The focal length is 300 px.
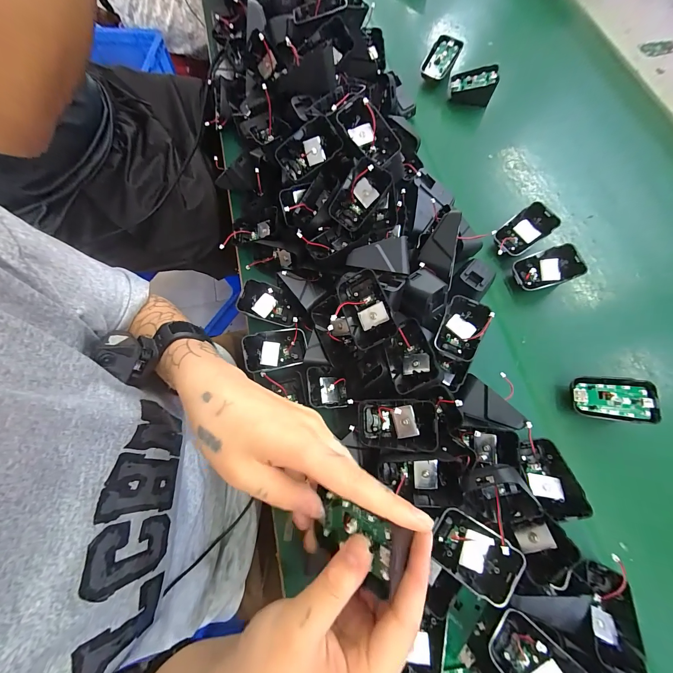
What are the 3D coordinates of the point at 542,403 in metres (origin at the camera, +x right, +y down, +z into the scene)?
(0.234, 0.076, 0.336)

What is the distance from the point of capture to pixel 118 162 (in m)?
0.489

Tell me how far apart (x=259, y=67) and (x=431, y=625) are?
2.149 ft

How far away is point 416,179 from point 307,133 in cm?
14.7

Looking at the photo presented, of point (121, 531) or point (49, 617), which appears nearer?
point (49, 617)

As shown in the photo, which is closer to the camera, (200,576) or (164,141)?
(200,576)

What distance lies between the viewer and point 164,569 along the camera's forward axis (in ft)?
0.806

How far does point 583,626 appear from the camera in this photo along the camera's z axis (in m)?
0.237

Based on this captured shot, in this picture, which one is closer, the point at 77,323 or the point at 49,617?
the point at 49,617

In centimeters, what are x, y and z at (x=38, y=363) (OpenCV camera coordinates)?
(-18.4, 1.7, 18.4)

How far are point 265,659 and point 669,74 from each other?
0.946 meters

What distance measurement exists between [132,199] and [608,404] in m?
0.715

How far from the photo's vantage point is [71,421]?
0.185m

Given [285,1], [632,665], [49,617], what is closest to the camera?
[49,617]

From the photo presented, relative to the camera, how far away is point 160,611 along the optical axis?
299 millimetres

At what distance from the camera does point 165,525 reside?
0.834 ft

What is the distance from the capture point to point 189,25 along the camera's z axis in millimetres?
875

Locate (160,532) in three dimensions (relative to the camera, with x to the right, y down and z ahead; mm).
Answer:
(-146, 163, 246)

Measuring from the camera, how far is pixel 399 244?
11.90 inches

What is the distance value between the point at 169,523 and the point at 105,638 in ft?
0.253

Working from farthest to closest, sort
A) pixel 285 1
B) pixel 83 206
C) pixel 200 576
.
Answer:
pixel 83 206 > pixel 285 1 > pixel 200 576

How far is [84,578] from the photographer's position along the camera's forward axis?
18.3 centimetres

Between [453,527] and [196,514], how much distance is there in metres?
0.266
